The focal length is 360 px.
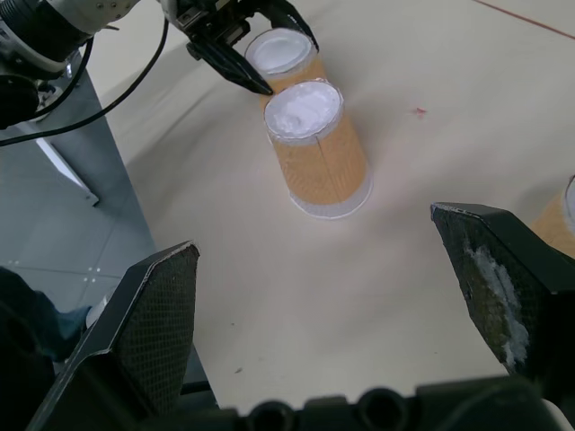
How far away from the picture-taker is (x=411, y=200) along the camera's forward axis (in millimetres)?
272

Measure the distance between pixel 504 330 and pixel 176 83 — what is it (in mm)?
430

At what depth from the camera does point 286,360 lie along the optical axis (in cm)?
23.3

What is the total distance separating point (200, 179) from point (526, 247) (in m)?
0.297

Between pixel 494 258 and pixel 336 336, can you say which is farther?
pixel 336 336

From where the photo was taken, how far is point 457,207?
0.289 ft

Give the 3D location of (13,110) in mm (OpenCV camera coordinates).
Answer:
(-225, -87, 293)

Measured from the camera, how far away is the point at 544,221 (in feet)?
0.614

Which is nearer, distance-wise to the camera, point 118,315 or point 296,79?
point 118,315

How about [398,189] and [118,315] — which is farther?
[398,189]

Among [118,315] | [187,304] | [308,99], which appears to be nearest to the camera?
[118,315]

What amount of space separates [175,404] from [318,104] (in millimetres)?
196

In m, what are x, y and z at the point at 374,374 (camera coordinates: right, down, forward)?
(0.056, 0.099, 0.217)

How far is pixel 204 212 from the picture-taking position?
0.312 m

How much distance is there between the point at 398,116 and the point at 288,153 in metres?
0.138

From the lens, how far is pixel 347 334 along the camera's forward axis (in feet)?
0.763

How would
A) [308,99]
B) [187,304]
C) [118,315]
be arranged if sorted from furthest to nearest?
[308,99]
[187,304]
[118,315]

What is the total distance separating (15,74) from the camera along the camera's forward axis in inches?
11.27

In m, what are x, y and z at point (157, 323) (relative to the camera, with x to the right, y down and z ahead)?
(-0.026, 0.023, 0.073)

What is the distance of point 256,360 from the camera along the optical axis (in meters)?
0.237

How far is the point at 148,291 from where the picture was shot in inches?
2.84

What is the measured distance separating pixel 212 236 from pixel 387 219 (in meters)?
0.142

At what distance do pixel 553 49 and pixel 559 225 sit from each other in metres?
0.238
